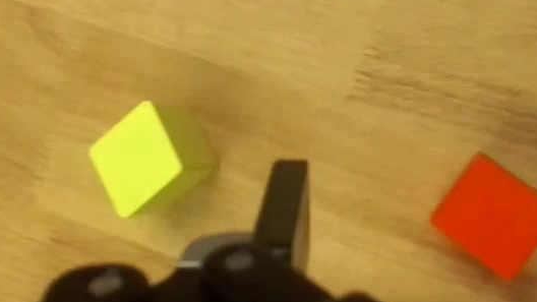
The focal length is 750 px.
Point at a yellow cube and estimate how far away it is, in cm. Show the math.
Position in the image: (154, 160)
Opposite edges: (124, 118), (177, 197)
Apparent size = sqrt((177 - 124)**2 + (197 - 118)**2) = 95 px
Actual size ~ 3.5 cm
Depth = focal length * actual size / apparent size = 750 * 3.5 / 95 = 27.6 cm
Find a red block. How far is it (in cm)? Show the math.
Position in the image: (497, 216)
Opposite edges: (454, 185), (535, 246)
Apparent size = sqrt((535 - 454)**2 + (246 - 185)**2) = 101 px
Actual size ~ 3.2 cm
Depth = focal length * actual size / apparent size = 750 * 3.2 / 101 = 23.8 cm
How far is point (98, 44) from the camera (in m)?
0.299
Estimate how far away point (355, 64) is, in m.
0.281
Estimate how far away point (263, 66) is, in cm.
28.7
